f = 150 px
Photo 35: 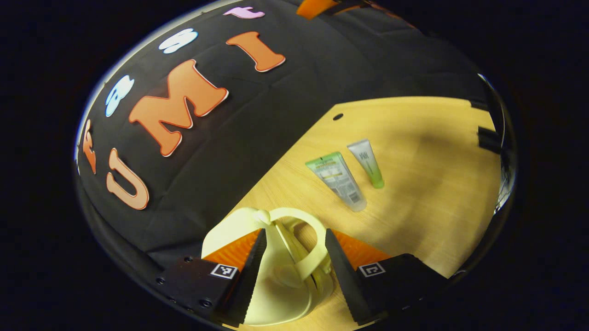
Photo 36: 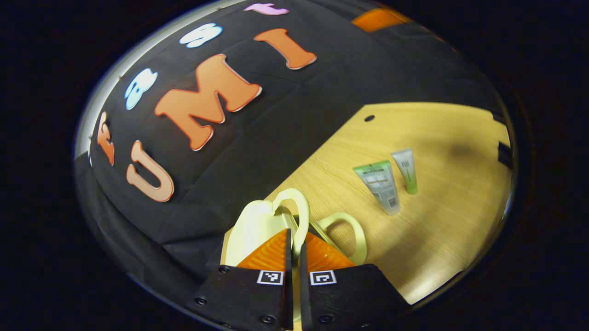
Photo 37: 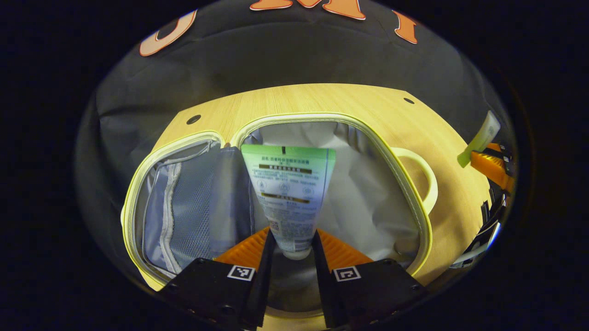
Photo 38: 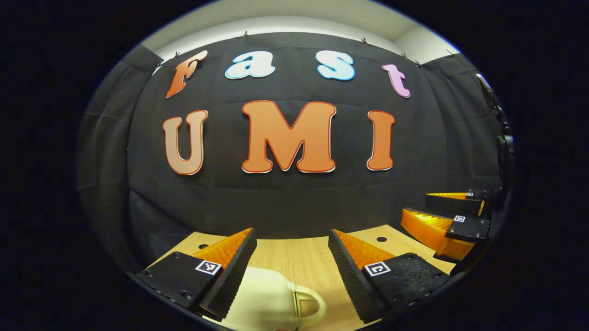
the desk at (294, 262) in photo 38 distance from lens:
46 centimeters
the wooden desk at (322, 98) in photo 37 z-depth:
40 centimeters
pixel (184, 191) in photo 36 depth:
49 centimeters
